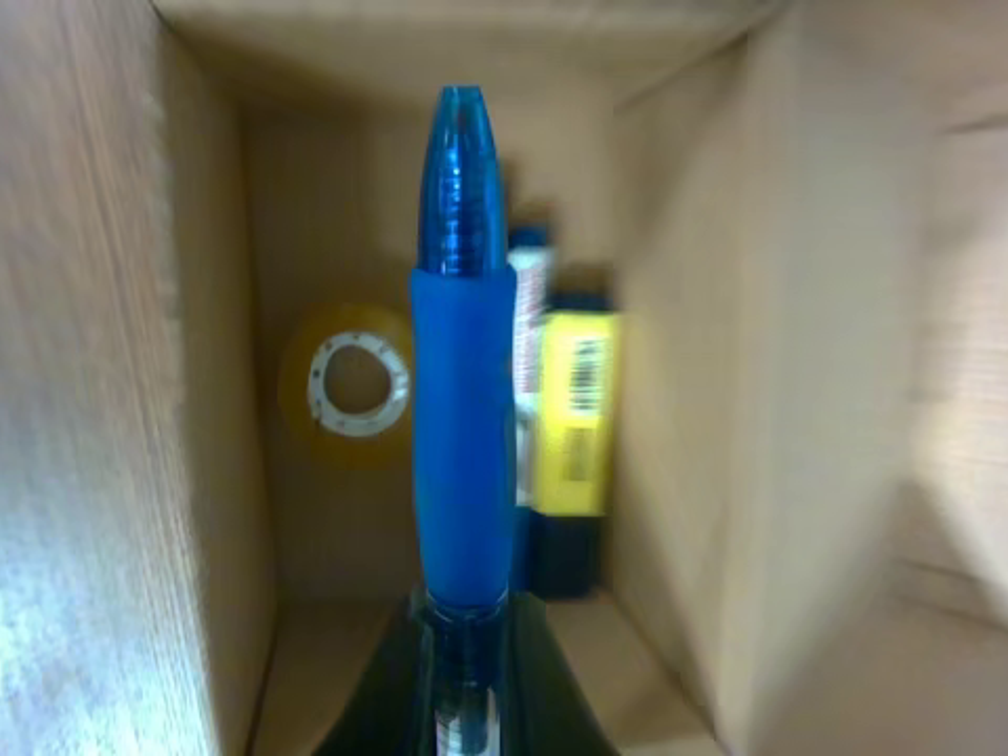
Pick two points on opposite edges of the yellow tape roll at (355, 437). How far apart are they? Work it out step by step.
True size ≈ 5.6 cm
Opposite edges: (346, 305), (346, 465)
Apparent size = 465 - 305 = 160 px
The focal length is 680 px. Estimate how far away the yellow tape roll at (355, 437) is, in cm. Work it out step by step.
Depth = focal length * true size / apparent size = 680 * 5.6 / 160 = 23.8 cm
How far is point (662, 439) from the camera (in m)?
0.218
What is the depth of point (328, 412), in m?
0.239
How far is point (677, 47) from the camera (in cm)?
16.5
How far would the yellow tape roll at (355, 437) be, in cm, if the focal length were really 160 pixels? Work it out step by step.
Depth = focal length * true size / apparent size = 160 * 5.6 / 160 = 5.6 cm
